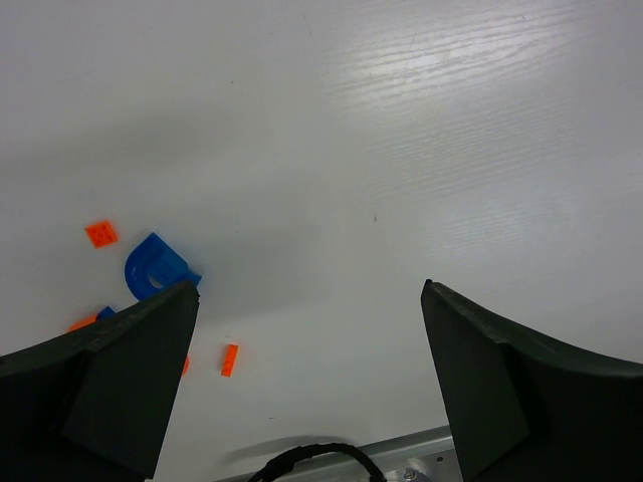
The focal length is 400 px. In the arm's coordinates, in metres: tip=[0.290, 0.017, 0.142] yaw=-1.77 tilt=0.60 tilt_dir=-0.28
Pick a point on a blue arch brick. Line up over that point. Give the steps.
Blue arch brick: at (154, 269)
Where the gripper would land: (304, 215)
Gap right in the image ≈ -0.105 m
Gap up in the image ≈ -0.035 m
Image right, in the arm's axes = (cos(yaw), sin(yaw)) = (cos(-1.77), sin(-1.77)) = (-0.198, -0.980)
Image up, in the arm's axes = (-sin(yaw), cos(yaw)) = (0.980, -0.198)
Move = gap right · image right + gap up · image up = -0.105 · (-0.198, -0.980) + (-0.035) · (0.980, -0.198) = (-0.014, 0.110) m
Target = tip + move = (0.290, 0.017) + (-0.014, 0.110) = (0.276, 0.127) m
Distance to move = √((-0.014)² + 0.110²) = 0.111 m
Lined up already (within 0.02 m)? 0.111 ≥ 0.02, so no
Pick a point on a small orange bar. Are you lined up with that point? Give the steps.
Small orange bar: at (231, 358)
Where the gripper would land: (304, 215)
Gap right in the image ≈ -0.059 m
Gap up in the image ≈ -0.115 m
Image right, in the arm's axes = (cos(yaw), sin(yaw)) = (cos(-1.77), sin(-1.77)) = (-0.198, -0.980)
Image up, in the arm's axes = (-sin(yaw), cos(yaw)) = (0.980, -0.198)
Move = gap right · image right + gap up · image up = -0.059 · (-0.198, -0.980) + (-0.115) · (0.980, -0.198) = (-0.101, 0.081) m
Target = tip + move = (0.290, 0.017) + (-0.101, 0.081) = (0.189, 0.098) m
Distance to move = √((-0.101)² + 0.081²) = 0.129 m
Lined up (within 0.02 m)? 0.129 ≥ 0.02, so no
